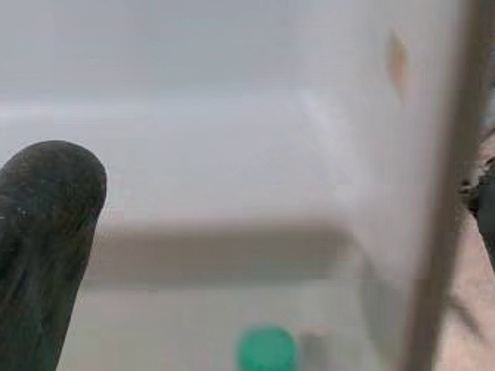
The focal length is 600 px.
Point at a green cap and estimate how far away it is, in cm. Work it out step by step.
Position in the image: (266, 354)
Endpoints: (237, 357), (297, 357)
Size in the image = 297 − 237 = 60 px
Actual size ≈ 2.7 cm
Depth = focal length × actual size ÷ size in the image = 600 × 2.7 ÷ 60 = 27.0 cm
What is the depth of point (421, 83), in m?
0.14
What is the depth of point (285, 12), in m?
0.20
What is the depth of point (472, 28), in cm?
12.5
